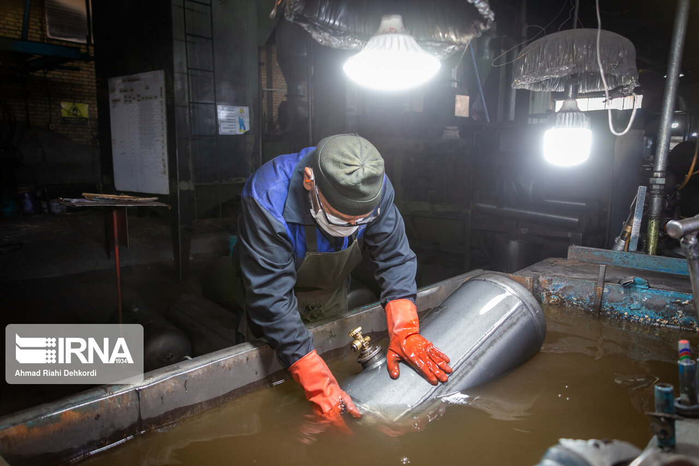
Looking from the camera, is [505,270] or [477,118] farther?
[477,118]

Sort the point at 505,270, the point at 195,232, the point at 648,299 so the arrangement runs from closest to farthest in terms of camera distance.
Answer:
the point at 648,299 → the point at 505,270 → the point at 195,232

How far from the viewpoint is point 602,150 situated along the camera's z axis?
4.38m

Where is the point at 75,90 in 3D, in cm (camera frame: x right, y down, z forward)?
(-692, -358, 1097)

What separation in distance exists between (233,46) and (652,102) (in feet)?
24.4

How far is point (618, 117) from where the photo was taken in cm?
488

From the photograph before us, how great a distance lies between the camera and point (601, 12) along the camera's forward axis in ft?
23.0

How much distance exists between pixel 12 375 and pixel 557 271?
4.32 m

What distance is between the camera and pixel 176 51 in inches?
236

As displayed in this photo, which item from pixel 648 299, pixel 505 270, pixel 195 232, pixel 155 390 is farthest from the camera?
pixel 195 232

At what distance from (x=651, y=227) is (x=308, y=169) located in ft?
8.44

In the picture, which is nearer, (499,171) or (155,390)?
(155,390)

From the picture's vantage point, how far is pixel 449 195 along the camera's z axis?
5.79 metres

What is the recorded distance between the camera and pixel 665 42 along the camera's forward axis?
7.75 meters

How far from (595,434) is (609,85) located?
2594 millimetres

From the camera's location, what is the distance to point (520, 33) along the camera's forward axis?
7.47 m

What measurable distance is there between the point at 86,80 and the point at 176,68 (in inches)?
274

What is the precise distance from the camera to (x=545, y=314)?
2838 millimetres

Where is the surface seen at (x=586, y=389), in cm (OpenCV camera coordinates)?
(113, 74, 206)

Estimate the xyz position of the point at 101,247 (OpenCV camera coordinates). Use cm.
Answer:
(-384, 23, 673)

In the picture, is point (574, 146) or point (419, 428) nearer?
point (419, 428)

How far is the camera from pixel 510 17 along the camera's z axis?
26.5 ft

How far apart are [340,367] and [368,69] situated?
1587mm
